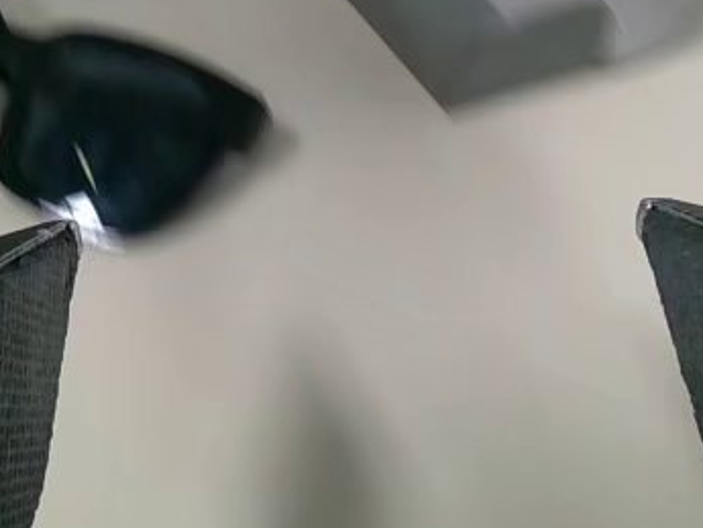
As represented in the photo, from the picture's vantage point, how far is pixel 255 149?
21.3cm

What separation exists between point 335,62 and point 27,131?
94 mm

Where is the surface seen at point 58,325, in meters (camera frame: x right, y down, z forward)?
(-0.033, 0.007, 0.089)

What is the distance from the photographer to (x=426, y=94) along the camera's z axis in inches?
9.21

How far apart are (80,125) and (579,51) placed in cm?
14.7

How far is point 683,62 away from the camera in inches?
9.89

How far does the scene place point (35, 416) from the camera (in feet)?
0.27

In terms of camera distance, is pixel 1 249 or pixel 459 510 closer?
pixel 1 249

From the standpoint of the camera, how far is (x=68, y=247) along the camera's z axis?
92 millimetres

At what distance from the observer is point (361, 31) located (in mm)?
253

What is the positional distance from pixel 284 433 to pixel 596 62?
157 mm

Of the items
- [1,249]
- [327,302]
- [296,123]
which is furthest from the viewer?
[296,123]

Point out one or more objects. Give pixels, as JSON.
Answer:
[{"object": "glasses", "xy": [27, 96]}]

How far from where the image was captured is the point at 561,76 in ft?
0.80

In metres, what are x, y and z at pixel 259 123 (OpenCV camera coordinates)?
(-0.023, -0.035, 0.199)

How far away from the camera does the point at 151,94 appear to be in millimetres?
195

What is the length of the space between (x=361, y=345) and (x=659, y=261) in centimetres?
8.2

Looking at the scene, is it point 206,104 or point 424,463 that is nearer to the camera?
point 424,463
